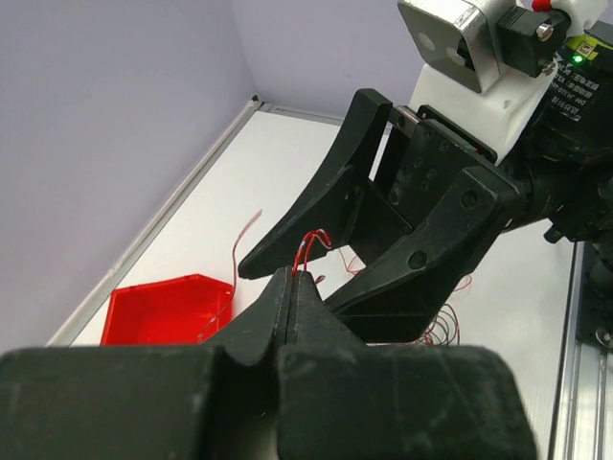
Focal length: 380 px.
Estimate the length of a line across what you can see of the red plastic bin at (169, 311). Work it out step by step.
Actual size ≈ 18.0 cm
Edges: (108, 311), (232, 308)
Size in the image = √((232 − 108)² + (311 − 308)²) = 124 px
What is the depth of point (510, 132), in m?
0.161
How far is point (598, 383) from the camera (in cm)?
47.1
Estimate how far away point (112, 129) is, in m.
0.628
